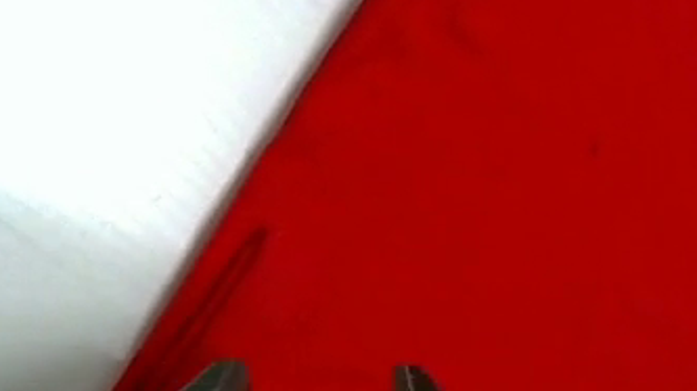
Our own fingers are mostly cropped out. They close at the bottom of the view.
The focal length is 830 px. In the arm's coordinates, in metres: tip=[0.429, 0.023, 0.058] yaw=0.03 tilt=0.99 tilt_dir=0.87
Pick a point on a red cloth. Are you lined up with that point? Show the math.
Red cloth: at (530, 180)
Going straight down, the gripper lands at: (191, 340)
Gap right in the picture ≈ 0.124 m
Gap up in the picture ≈ 0.027 m
Picture right, in the arm's axes = (cos(yaw), sin(yaw)) = (cos(0.03), sin(0.03)) = (1.000, 0.030)
Picture up, in the arm's axes = (-sin(yaw), cos(yaw)) = (-0.030, 1.000)
Move = gap right · picture right + gap up · picture up = 0.124 · (1.000, 0.030) + 0.027 · (-0.030, 1.000) = (0.123, 0.031) m
Target = tip + move = (0.429, 0.023) + (0.123, 0.031) = (0.552, 0.054) m
Distance to move = √(0.123² + 0.031²) = 0.127 m
Lined up (within 0.02 m)? 0.127 ≥ 0.02, so no
